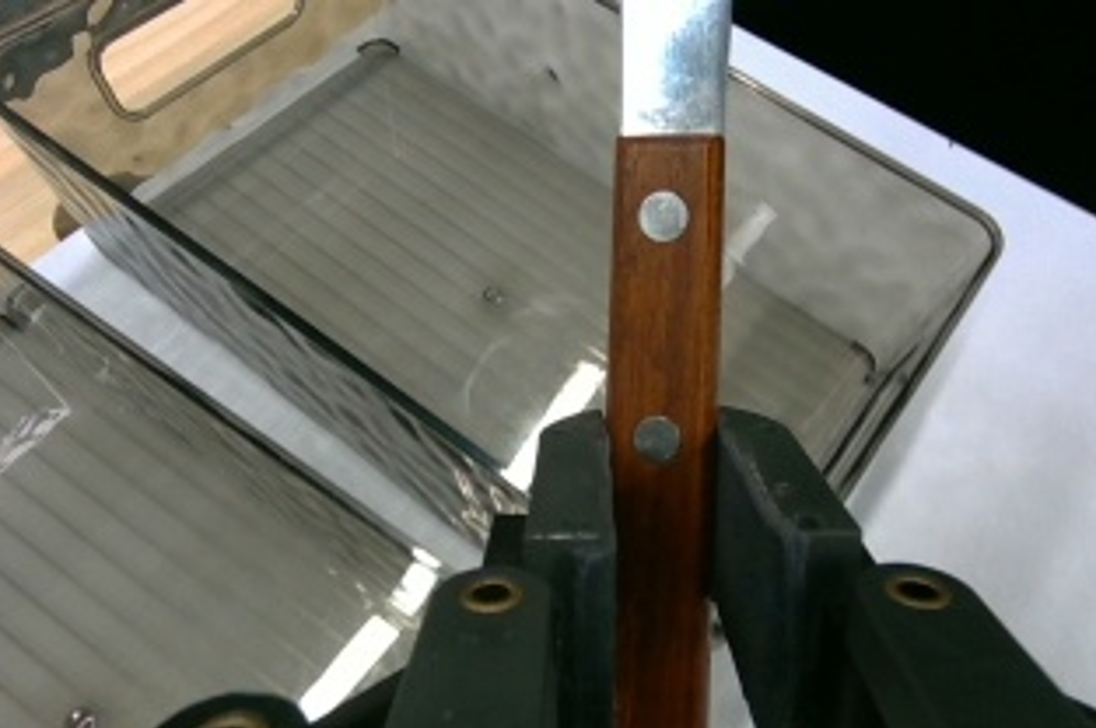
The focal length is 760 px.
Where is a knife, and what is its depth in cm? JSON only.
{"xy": [653, 698], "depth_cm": 9.1}
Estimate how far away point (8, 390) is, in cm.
24.6
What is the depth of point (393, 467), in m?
0.237
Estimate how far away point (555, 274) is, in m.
0.288
